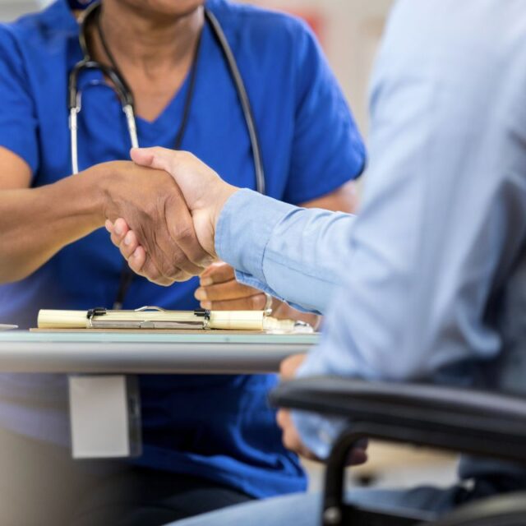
I'm wondering how far the metal clipboard clip at pixel x=149, y=319 is from the shirt cuff at pixel x=247, y=230. Tell me briefly.
approx 0.14 m
The shirt cuff at pixel x=247, y=230 — depth? Tell me briefly.
Approximately 1.31 m.
Which is farther away in this picture, the point at x=159, y=65 or the clipboard at pixel x=166, y=321? Answer in a sentence.
It would be the point at x=159, y=65.
Determine the distance from the point at x=159, y=65 to the clipboard at pixel x=166, y=321. Tell me briefly.
About 0.51 m, straight-line.
Does the point at x=494, y=48 lie farther from the camera than the metal clipboard clip at pixel x=149, y=319?
no
